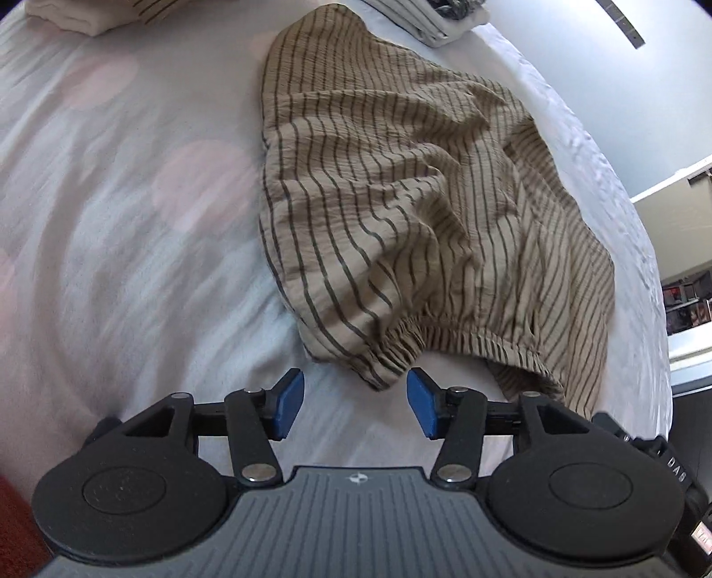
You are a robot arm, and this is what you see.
Is the bed at [111, 222] out past 4in from the camera? Yes
Which sits further from the lens, the striped tan garment at [392, 186] or pixel [258, 323]? striped tan garment at [392, 186]
Which of pixel [269, 293] and the elastic waistband at [445, 343] is at the front, depth-wise? pixel [269, 293]
Depth reading at pixel [79, 265] in inches? Number only. 5.4
Is pixel [248, 122] nearer to the point the photo was taken from than pixel [449, 44]? Yes
I'd like the distance from the camera to pixel [230, 389]. I need it in inches. Number only. 6.6
